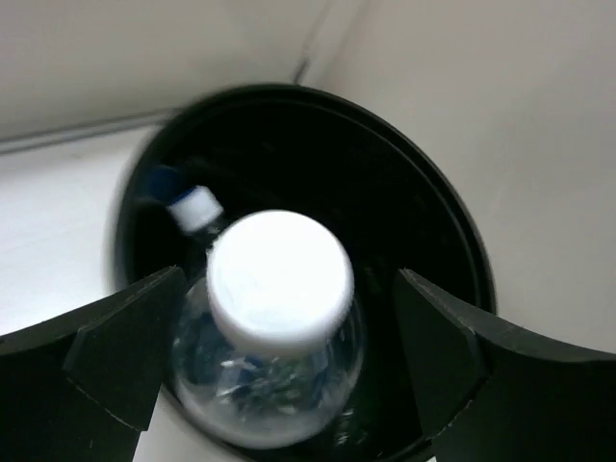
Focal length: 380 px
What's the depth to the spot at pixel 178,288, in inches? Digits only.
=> 5.8
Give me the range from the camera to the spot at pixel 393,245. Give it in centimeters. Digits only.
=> 31.9
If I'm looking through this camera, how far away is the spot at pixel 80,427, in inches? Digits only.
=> 3.3
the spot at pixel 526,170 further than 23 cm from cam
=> Yes.
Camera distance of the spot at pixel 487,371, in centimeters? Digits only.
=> 7.3
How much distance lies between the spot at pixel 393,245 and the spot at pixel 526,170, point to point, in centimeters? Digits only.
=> 26.3
